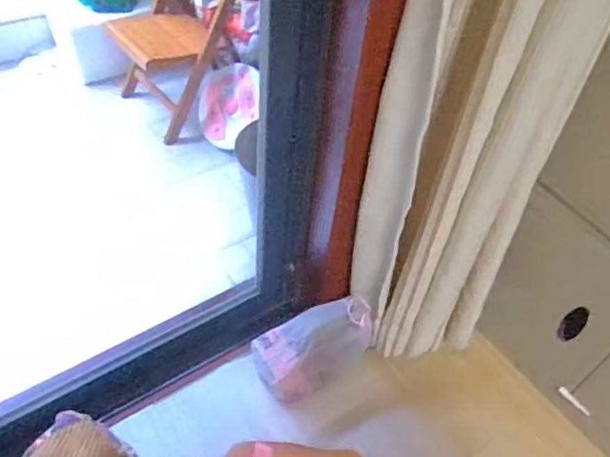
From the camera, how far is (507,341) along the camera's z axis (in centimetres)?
117.2

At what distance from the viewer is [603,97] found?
2.888 feet

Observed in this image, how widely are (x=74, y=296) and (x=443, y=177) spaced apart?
1.98m

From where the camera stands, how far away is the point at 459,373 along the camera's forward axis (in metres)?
1.19

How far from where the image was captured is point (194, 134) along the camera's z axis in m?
1.85

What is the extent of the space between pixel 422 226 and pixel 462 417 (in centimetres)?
53.1

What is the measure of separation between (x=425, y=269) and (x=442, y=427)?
1.442 feet

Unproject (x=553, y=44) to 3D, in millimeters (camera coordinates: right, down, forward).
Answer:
(308, -228, 665)

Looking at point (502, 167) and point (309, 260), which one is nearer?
point (502, 167)

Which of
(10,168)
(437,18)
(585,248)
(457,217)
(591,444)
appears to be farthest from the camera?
(10,168)

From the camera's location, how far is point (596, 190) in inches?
36.61

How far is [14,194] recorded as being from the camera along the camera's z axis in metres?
2.15

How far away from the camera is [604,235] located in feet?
3.08

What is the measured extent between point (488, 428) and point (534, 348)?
0.20m

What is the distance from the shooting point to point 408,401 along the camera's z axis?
3.880 ft

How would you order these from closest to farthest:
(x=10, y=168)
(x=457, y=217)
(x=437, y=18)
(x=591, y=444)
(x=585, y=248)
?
(x=437, y=18) < (x=457, y=217) < (x=585, y=248) < (x=591, y=444) < (x=10, y=168)

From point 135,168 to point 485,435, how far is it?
69.12 inches

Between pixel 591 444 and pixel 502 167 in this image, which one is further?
pixel 591 444

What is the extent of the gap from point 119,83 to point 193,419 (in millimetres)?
1495

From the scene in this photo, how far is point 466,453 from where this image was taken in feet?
3.80

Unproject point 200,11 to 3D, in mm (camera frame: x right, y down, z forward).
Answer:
(-363, -752, 1864)

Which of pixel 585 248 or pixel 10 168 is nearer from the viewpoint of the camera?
pixel 585 248

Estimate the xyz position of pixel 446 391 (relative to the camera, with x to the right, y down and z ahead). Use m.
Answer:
(0.312, 0.360, 1.184)
